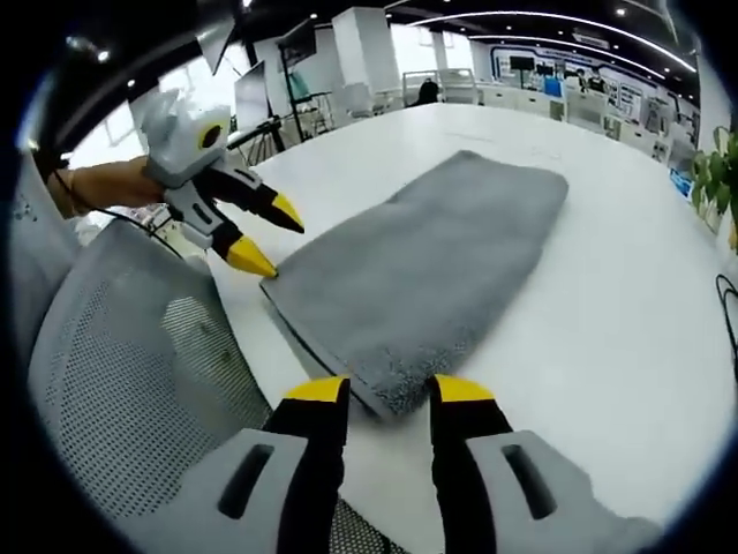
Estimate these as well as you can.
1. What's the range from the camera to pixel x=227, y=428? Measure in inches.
4.5 inches.
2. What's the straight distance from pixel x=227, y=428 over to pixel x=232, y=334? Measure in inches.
4.2 inches.
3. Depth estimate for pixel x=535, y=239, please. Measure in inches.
8.0 inches.
